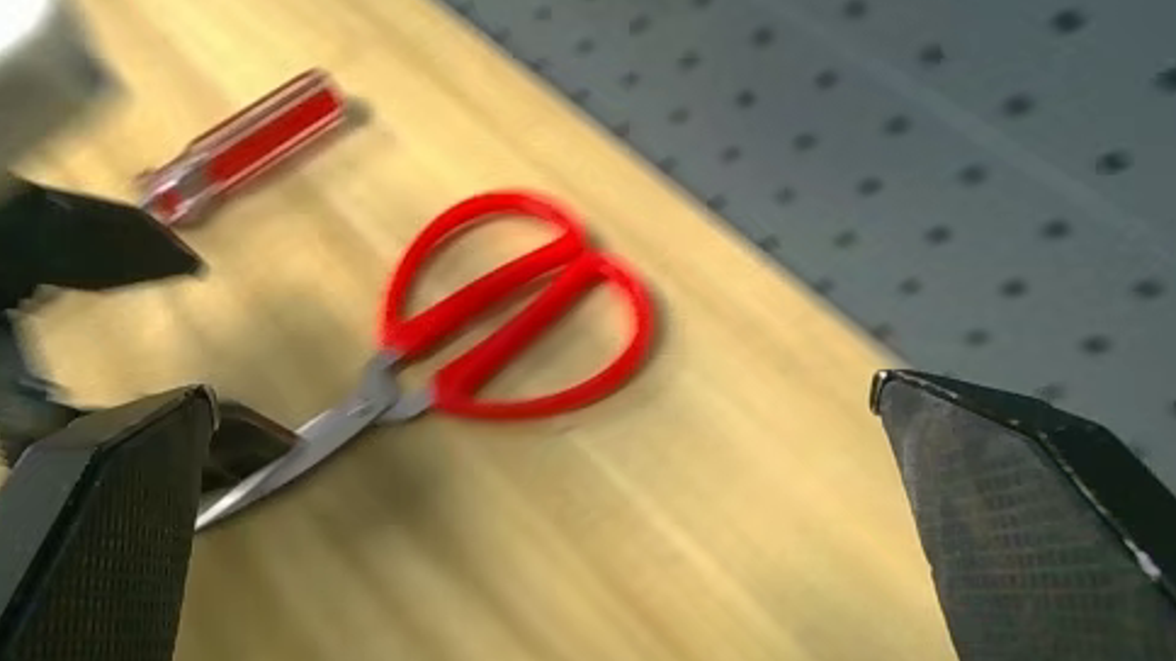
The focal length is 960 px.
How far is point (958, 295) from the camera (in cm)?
27.4
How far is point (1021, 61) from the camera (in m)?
0.223
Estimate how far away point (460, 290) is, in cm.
32.8
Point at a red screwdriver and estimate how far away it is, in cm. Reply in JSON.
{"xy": [246, 149], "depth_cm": 36.4}
